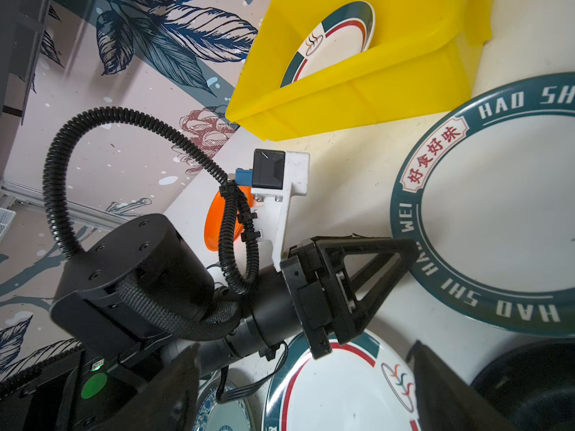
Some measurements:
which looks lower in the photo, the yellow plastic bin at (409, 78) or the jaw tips The jaw tips
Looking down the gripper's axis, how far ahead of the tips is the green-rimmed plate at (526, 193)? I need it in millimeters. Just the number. 114
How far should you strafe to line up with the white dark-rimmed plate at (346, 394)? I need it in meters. right by 0.035
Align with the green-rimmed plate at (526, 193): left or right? right
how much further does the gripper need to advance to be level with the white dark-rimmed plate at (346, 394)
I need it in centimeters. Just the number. 7.2
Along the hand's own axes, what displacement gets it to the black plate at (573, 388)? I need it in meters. right by 0.146 / down by 0.052 / forward by 0.021
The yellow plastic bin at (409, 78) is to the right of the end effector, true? Yes
